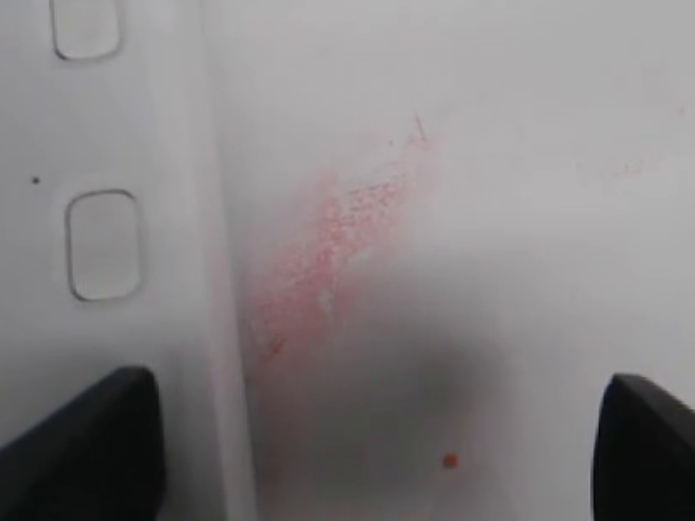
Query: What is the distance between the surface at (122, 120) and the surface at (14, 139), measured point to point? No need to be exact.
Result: 17 mm.
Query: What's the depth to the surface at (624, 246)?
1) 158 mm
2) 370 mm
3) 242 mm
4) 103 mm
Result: 1
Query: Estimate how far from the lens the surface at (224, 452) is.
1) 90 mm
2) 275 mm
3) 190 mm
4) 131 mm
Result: 4
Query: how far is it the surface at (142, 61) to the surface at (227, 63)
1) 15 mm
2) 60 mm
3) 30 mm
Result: 3
